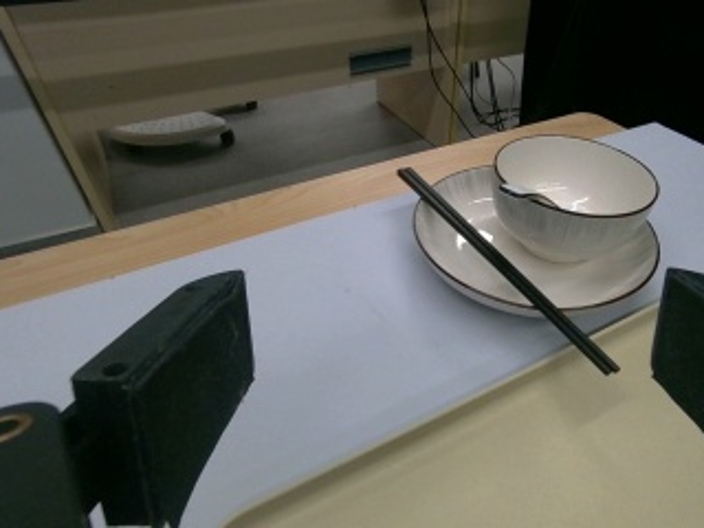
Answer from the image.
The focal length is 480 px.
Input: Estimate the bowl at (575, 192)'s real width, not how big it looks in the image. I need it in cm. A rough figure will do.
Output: about 11 cm
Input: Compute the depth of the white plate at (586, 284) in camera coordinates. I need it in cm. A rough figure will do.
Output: about 34 cm
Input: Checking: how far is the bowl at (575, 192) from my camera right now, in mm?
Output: about 380 mm
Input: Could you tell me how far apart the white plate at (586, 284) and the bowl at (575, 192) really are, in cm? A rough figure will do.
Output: about 8 cm
